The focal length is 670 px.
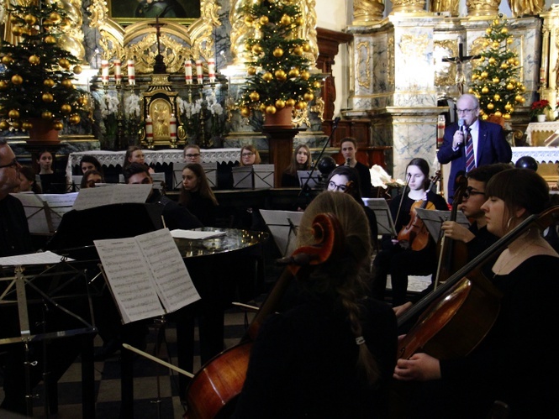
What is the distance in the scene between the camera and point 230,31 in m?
12.4

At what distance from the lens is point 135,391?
4540 mm

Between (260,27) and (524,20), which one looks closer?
(260,27)

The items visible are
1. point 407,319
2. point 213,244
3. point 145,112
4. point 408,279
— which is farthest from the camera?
point 145,112

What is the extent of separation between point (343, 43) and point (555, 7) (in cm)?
522

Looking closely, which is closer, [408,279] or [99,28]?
[408,279]

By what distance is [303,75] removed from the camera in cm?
989

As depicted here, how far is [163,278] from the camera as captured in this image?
301 centimetres

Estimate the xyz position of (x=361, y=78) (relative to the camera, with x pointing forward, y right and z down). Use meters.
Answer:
(16.09, 1.97, -3.16)

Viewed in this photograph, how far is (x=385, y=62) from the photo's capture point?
51.4 ft

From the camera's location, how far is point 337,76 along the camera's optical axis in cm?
1654

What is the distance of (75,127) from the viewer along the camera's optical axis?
38.4 ft

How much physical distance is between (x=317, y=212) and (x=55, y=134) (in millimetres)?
8922

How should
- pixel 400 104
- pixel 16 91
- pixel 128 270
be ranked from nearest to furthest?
pixel 128 270, pixel 16 91, pixel 400 104

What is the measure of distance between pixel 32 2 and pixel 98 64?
167 centimetres

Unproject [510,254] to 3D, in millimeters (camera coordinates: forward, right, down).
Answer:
(2789, 968, 187)

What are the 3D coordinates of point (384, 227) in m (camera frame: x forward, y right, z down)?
(5.48, 0.86, 0.15)

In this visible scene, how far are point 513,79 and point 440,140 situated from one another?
211cm

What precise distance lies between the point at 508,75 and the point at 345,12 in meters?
4.29

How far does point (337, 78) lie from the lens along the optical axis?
1654cm

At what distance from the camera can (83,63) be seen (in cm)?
1171

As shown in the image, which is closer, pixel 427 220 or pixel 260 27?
pixel 427 220

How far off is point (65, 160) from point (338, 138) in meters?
6.59
